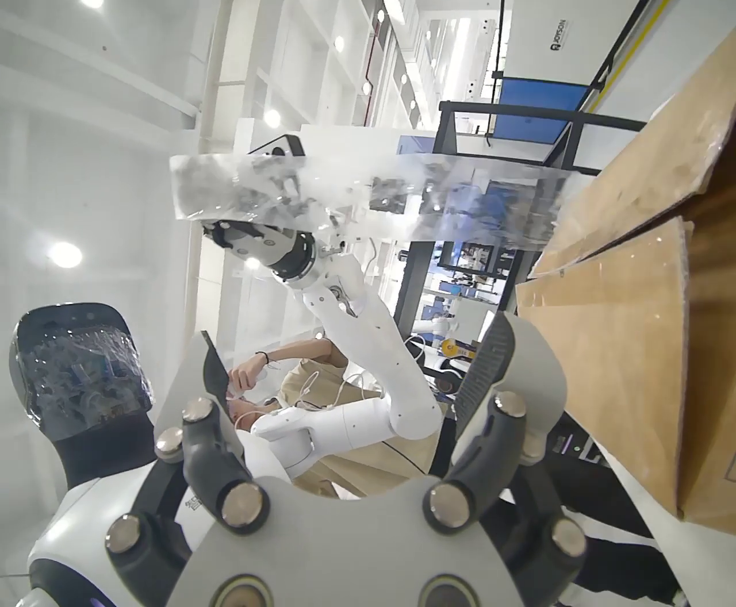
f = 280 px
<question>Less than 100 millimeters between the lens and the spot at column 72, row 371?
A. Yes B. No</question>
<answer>B. No</answer>
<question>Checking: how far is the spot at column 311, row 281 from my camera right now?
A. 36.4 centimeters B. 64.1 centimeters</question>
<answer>A. 36.4 centimeters</answer>
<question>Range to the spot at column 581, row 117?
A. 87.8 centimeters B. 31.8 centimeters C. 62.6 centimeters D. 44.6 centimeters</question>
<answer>C. 62.6 centimeters</answer>
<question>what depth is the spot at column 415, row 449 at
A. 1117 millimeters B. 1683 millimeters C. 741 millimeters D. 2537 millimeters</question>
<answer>C. 741 millimeters</answer>
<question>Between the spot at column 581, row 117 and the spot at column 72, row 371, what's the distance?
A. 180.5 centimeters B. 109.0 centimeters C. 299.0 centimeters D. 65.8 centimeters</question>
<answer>B. 109.0 centimeters</answer>
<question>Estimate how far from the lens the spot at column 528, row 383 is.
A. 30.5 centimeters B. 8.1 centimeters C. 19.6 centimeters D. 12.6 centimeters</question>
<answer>B. 8.1 centimeters</answer>
